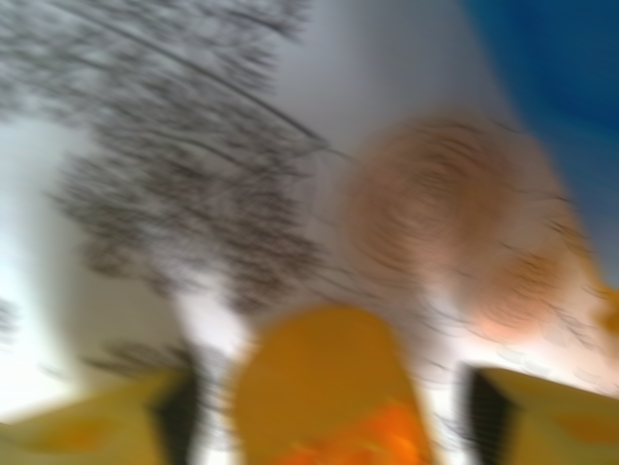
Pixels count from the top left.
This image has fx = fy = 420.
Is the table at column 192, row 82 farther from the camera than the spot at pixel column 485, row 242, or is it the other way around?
The spot at pixel column 485, row 242.
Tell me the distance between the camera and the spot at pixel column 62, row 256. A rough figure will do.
8cm.
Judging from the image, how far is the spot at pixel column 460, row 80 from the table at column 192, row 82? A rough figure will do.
5cm.
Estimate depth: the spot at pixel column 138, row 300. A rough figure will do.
8cm.
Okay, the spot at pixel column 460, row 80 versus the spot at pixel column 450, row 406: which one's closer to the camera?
The spot at pixel column 460, row 80.
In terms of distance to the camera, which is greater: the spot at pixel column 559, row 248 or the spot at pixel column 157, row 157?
The spot at pixel column 559, row 248.
